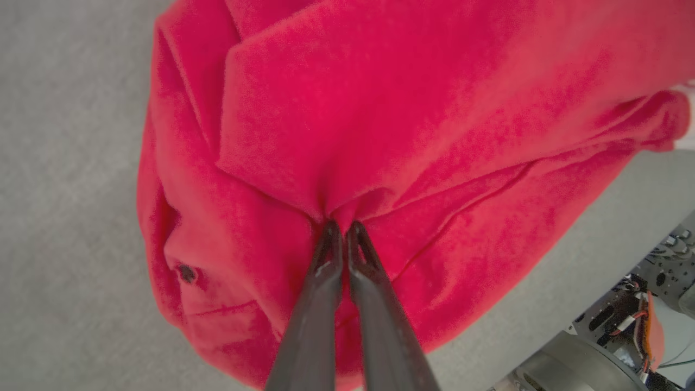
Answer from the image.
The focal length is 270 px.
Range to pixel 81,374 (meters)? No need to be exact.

~0.12 m

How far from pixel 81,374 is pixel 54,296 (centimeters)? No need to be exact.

~5 cm

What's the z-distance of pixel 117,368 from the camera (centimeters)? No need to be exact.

~12 cm

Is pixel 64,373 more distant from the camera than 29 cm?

No

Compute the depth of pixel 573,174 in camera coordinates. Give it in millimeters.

~130 mm

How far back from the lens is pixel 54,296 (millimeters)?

~100 mm

